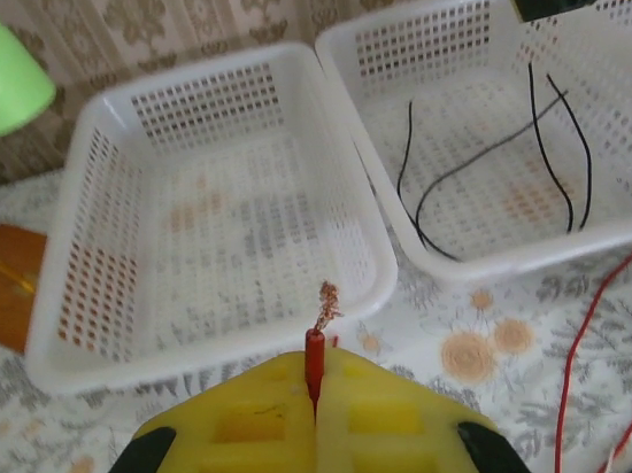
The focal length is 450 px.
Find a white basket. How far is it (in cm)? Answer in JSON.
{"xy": [216, 195], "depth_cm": 51.1}
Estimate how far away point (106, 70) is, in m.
0.536
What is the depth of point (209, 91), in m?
0.518
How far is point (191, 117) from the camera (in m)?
0.533
